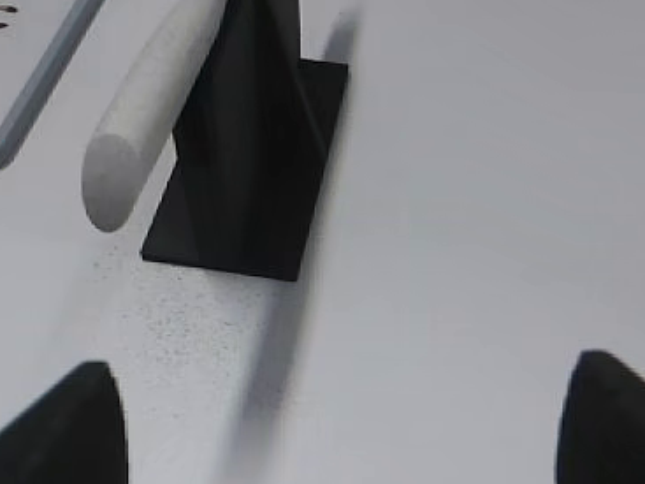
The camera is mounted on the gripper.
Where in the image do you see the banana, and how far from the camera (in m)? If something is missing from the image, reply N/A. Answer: N/A
Find a black stand and give the pixel. If something is missing from the image, reply N/A. Answer: 253,122
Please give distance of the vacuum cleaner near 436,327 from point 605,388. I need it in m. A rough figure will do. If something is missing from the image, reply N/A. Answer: N/A
Taking depth into account, what's the distance between point 215,433 and point 456,447? I need it in m. A rough figure will do. Answer: Around 0.10 m, point to point.
